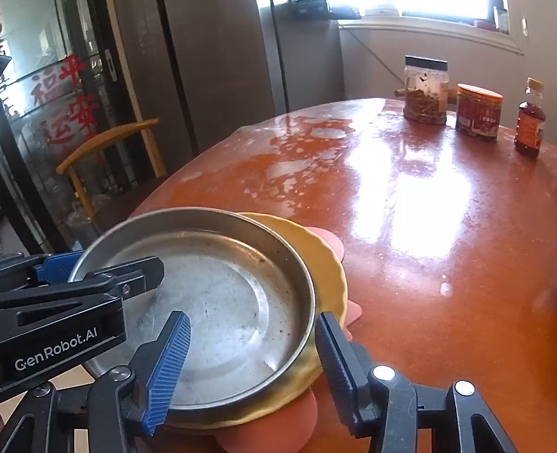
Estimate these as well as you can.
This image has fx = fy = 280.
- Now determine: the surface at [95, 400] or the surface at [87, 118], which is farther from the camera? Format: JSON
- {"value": "surface at [87, 118]"}
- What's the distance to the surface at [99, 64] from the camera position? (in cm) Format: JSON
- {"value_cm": 115.4}
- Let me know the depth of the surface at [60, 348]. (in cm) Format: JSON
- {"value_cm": 6.3}
